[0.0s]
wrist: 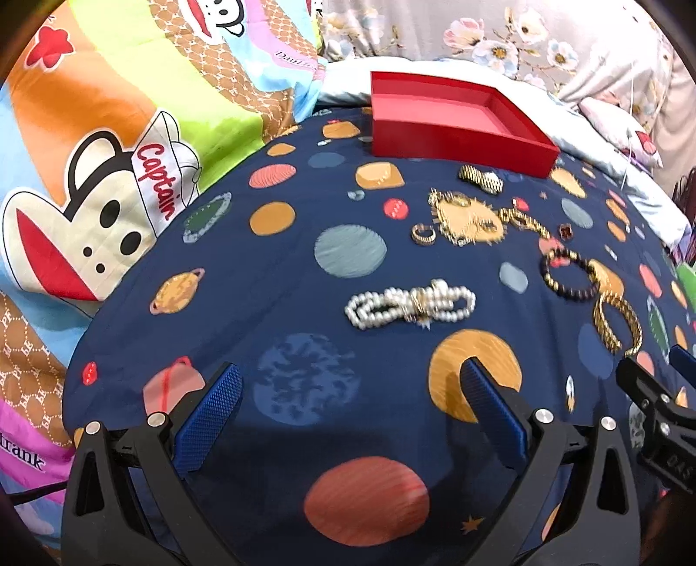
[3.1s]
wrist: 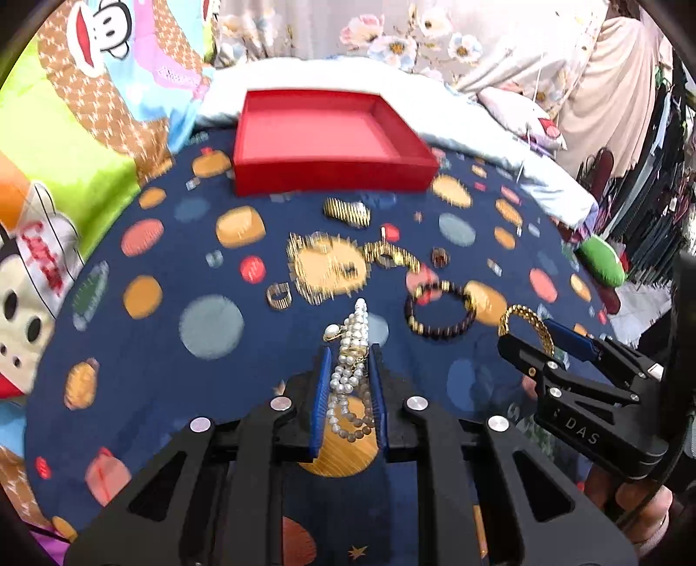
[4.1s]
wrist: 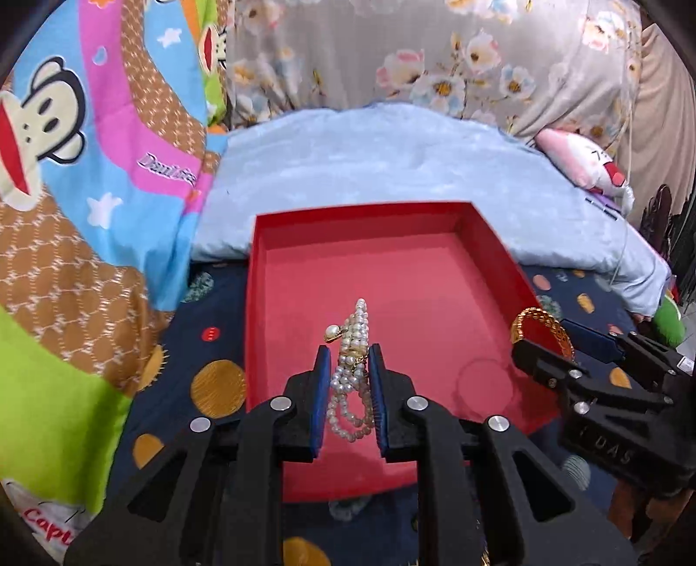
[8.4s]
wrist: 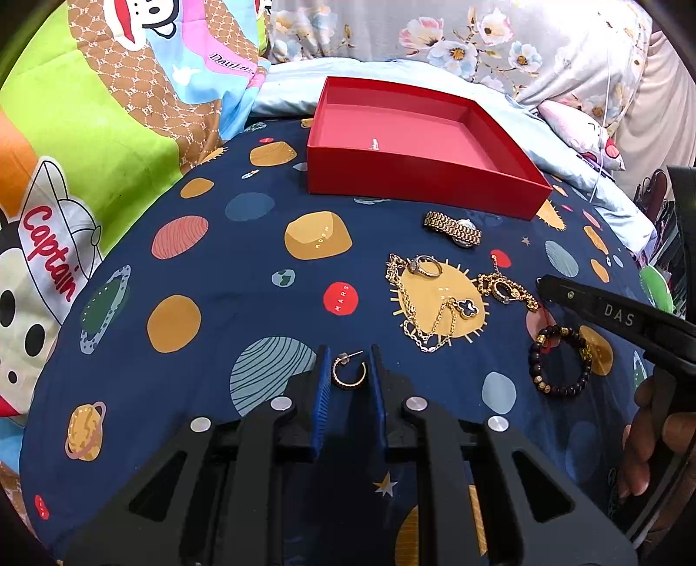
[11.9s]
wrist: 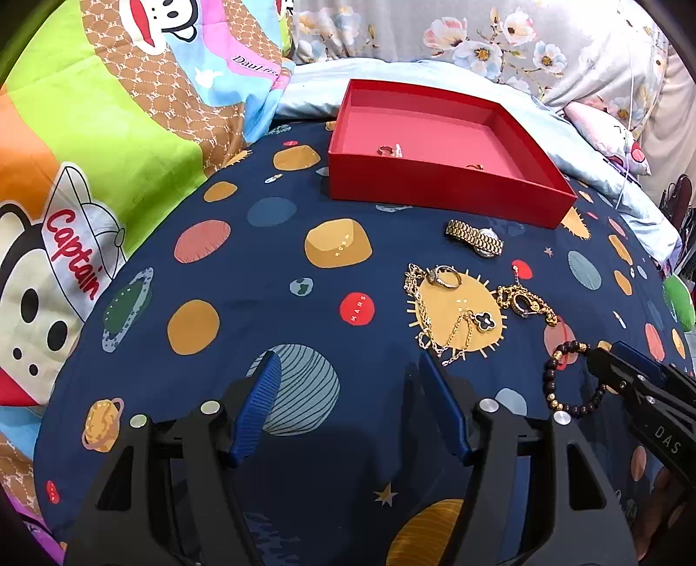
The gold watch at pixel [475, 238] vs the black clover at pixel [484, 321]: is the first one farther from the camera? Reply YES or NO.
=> YES
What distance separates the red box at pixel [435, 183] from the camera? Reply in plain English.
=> The red box at pixel [435, 183] sits about 19.7 cm away.
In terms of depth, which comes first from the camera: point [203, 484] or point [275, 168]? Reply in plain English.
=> Looks like point [203, 484].
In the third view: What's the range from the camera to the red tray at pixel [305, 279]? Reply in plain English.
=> It's roughly 26.3 cm from the lens.
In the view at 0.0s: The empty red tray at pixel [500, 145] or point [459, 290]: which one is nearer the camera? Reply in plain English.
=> Point [459, 290] is nearer the lens.
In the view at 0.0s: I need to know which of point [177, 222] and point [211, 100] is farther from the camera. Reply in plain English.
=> Point [211, 100] is farther.
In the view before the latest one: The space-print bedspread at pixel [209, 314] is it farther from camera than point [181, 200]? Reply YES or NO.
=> NO
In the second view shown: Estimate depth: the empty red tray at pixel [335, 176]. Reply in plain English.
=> Looks like 26.7 cm.
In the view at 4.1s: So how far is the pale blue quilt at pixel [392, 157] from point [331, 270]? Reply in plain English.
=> They're about 37.8 cm apart.
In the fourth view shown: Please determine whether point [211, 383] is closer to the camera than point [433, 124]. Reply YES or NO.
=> YES
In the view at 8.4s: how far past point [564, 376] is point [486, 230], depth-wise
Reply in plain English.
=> The gap is 8.3 cm.
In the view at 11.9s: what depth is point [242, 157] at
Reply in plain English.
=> It's about 29.1 cm away.
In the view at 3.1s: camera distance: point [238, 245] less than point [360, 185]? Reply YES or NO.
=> YES
